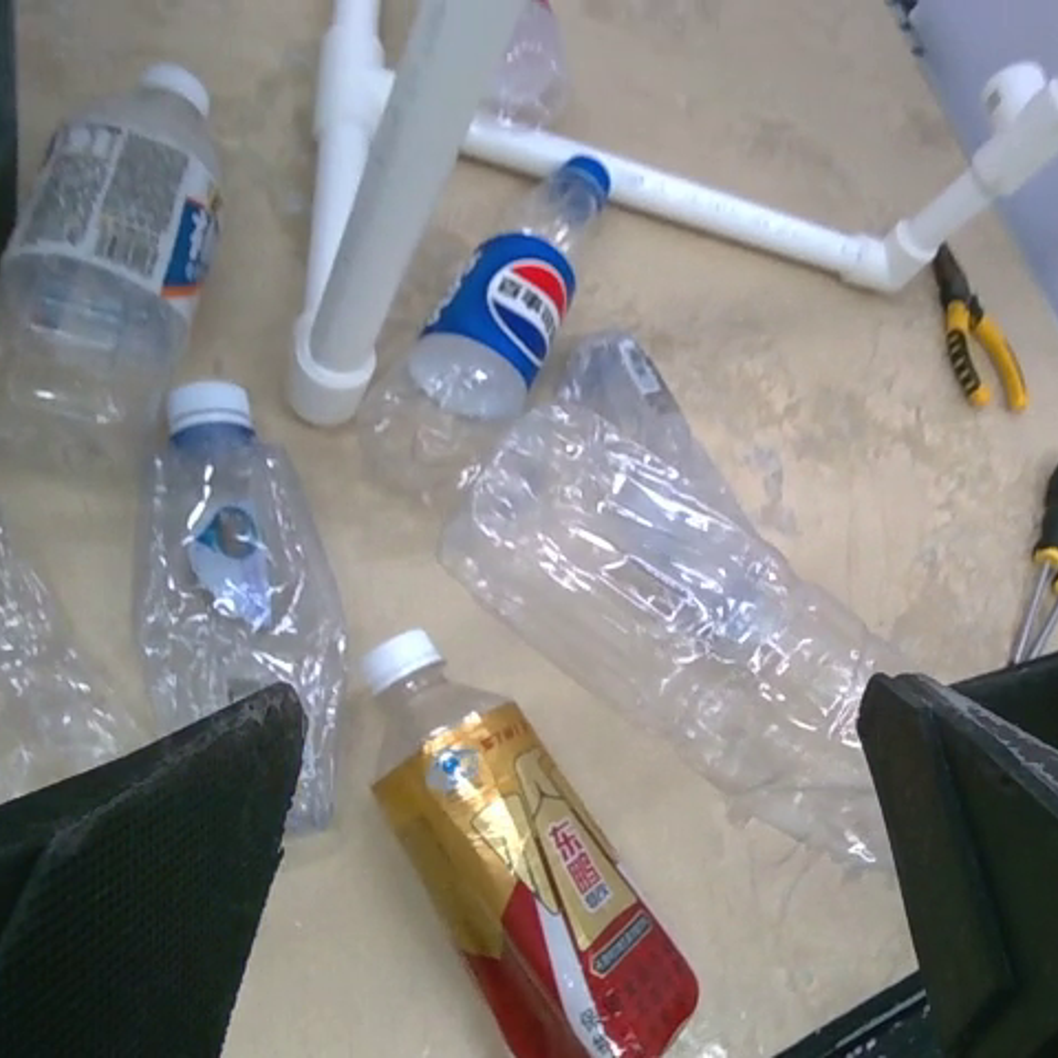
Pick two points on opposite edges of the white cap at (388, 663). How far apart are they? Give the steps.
Physical span: about 2.8 cm
Edge pixels: (365, 675), (430, 643)
Span in pixels = sqrt((430 - 365)^2 + (675 - 643)^2) = 72 px
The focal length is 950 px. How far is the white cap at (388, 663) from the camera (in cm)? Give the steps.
Depth = focal length * physical span / span in pixels = 950 * 2.8 / 72 = 36.9 cm
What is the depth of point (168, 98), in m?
0.409
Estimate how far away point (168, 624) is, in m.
0.358
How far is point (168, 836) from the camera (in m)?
0.101
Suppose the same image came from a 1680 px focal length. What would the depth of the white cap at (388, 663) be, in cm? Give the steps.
Depth = focal length * physical span / span in pixels = 1680 * 2.8 / 72 = 65.3 cm
